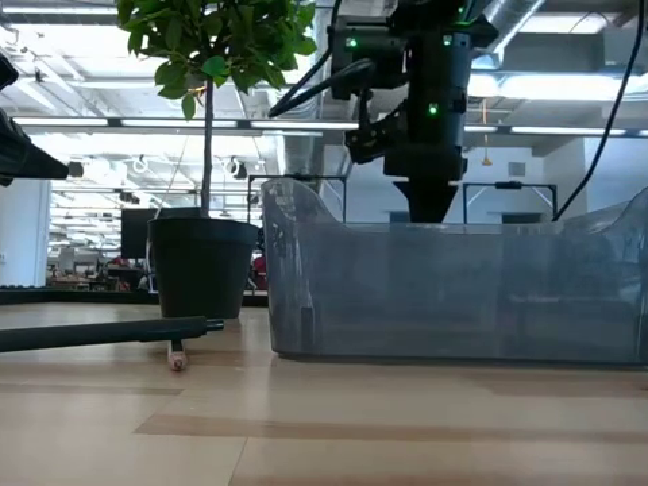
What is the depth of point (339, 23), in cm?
42.6
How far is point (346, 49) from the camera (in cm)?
40.3
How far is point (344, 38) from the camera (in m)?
0.404
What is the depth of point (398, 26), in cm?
40.4
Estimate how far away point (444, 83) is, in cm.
39.6
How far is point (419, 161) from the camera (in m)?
0.350
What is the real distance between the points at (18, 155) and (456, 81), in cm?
40.3
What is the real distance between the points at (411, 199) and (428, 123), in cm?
7.0
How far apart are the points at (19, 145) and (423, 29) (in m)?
0.402
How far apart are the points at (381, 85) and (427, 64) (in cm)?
4.5
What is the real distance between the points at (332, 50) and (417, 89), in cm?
8.6
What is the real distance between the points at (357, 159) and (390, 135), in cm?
4.0
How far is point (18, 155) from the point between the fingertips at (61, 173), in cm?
3.7
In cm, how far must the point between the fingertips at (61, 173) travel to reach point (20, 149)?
3.8
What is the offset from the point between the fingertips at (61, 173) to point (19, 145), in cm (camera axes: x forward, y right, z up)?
-2.1, -2.7, 2.2
